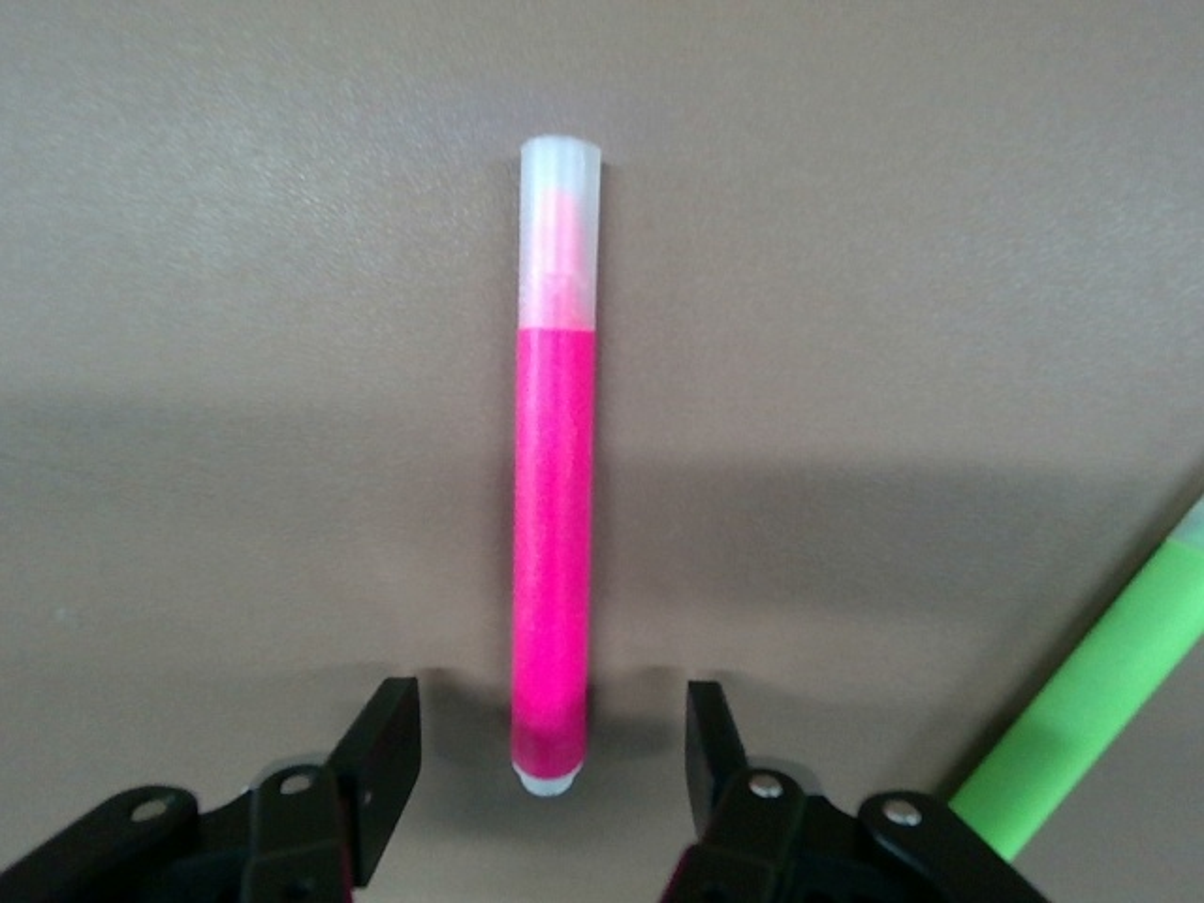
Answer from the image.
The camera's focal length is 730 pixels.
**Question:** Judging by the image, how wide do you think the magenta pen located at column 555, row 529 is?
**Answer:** 0.016 m

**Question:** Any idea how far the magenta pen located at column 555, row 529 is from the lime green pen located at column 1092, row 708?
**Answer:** 0.119 m

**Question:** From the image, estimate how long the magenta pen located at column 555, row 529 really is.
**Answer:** 0.131 m

